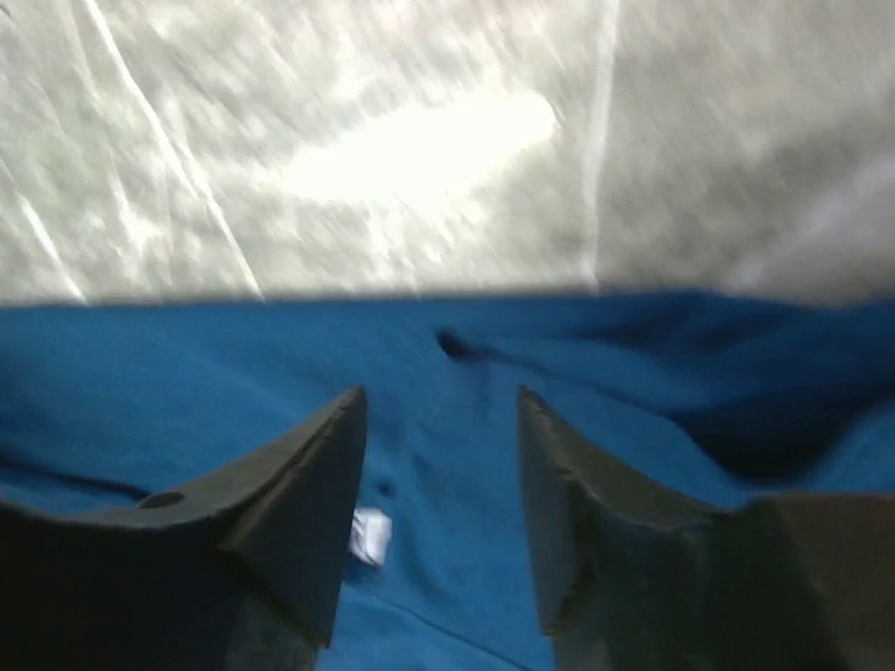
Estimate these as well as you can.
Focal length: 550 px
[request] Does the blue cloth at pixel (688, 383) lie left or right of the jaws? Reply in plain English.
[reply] Aligning the TCP with the blue cloth requires a shift to the right.
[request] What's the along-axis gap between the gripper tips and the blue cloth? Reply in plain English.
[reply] Ignoring sideways offset, the blue cloth is ahead of the fingertips along the approach axis by 0.8 inches.
